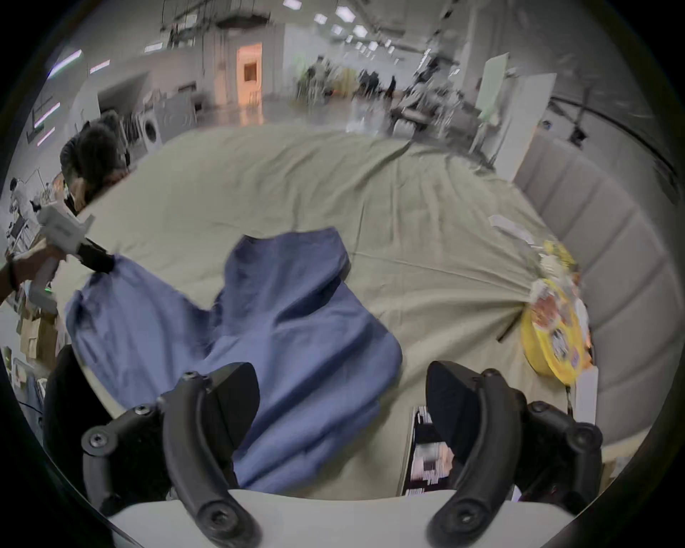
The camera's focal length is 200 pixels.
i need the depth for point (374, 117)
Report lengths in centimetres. approximately 330.7 centimeters
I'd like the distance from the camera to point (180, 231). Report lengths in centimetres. approximately 29.9 centimeters
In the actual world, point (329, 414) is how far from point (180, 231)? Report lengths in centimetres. approximately 39.0 centimeters
